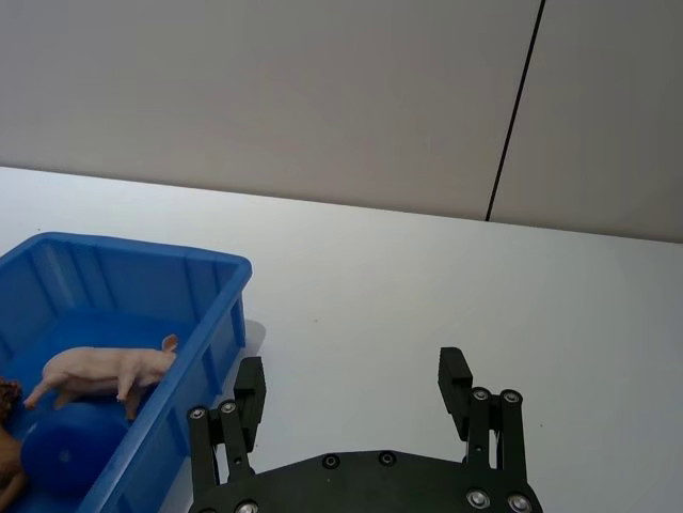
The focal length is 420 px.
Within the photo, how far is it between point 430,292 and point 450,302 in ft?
0.072

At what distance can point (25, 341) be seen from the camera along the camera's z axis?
1.040 ft

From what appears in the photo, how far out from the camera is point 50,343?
325mm

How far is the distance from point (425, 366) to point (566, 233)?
284 mm

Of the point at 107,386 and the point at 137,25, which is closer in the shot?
the point at 107,386

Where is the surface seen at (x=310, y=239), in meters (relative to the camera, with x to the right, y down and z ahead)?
(-0.033, -0.019, 0.464)

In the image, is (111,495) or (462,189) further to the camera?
(462,189)

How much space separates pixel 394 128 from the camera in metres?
0.481

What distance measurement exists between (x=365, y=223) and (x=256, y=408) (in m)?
0.358

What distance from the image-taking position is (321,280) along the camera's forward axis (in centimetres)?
40.9

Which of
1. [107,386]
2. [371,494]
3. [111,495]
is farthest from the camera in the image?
[107,386]

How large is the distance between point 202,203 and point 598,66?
457mm

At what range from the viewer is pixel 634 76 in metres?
0.413

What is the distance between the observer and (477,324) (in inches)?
14.56

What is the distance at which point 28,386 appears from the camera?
0.295 meters

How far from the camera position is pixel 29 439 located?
231mm

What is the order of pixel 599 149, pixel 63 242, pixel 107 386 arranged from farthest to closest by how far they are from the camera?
pixel 599 149
pixel 63 242
pixel 107 386

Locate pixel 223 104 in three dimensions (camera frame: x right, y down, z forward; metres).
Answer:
(-0.138, -0.181, 0.496)

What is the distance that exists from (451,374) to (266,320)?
0.232 metres

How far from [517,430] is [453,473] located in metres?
0.042

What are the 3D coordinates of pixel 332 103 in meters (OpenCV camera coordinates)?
(-0.009, -0.174, 0.476)

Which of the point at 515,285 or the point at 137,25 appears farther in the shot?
the point at 137,25

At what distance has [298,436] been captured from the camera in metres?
0.279
